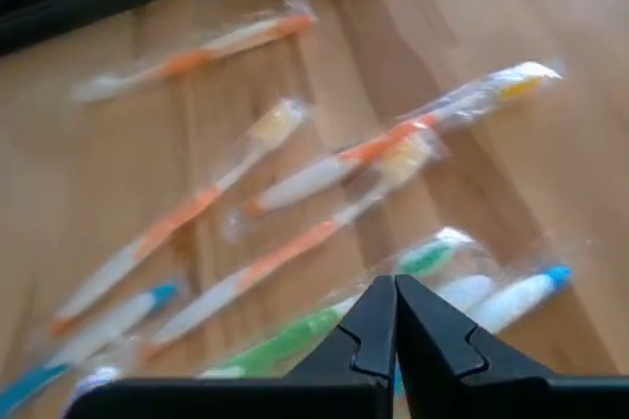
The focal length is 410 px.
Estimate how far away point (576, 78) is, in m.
0.233
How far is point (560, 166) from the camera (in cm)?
21.1
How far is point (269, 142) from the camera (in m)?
0.244
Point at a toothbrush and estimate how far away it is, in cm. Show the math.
Location: (268, 136)
Edges: (51, 323), (302, 104)
Size in pixels = sqrt((302 - 51)**2 + (323 - 104)**2) = 333 px
Real size ~ 19.1 cm
Depth = focal length * real size / size in pixels = 410 * 19.1 / 333 = 23.5 cm
